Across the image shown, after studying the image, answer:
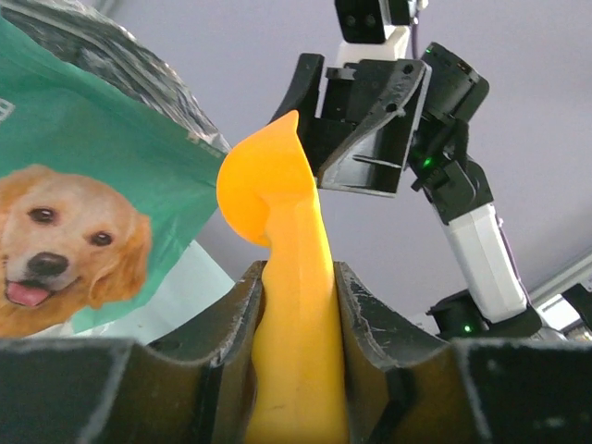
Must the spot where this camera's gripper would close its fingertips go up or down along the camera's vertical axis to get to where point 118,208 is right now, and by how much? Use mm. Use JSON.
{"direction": "up", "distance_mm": 28}

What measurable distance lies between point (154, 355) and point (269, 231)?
118mm

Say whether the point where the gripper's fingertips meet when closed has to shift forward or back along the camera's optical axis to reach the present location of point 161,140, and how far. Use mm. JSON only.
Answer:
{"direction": "forward", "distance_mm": 102}

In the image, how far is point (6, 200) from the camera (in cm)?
23.1

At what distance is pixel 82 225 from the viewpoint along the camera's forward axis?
0.256m

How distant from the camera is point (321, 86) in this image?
366mm

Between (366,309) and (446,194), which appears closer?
(366,309)

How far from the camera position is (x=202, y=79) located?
2.785ft

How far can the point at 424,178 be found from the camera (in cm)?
39.8

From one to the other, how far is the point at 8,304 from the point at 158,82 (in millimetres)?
179

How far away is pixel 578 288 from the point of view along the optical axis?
815 millimetres

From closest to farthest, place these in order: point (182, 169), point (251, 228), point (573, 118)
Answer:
point (251, 228) → point (182, 169) → point (573, 118)

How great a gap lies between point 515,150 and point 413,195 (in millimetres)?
199

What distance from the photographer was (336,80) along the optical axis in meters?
0.335

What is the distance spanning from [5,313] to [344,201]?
0.643 metres

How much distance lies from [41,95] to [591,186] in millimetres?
810

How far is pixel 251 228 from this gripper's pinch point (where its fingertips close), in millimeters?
41

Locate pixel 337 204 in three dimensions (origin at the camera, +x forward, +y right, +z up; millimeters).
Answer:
(831, 86, 36)

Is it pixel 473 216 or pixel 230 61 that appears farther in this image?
pixel 230 61

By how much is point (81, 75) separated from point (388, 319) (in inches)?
8.17

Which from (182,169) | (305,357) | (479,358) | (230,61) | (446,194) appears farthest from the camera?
(230,61)

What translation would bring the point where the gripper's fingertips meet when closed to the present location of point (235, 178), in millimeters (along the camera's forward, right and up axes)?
(40, -31, 39)

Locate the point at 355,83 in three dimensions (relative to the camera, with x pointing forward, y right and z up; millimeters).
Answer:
(321, 48, 112)

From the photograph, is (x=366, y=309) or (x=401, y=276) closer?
(x=366, y=309)

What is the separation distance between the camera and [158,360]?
34 millimetres

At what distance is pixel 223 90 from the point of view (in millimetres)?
843

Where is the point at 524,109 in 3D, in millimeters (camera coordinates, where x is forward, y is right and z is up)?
(685, 403, 198)
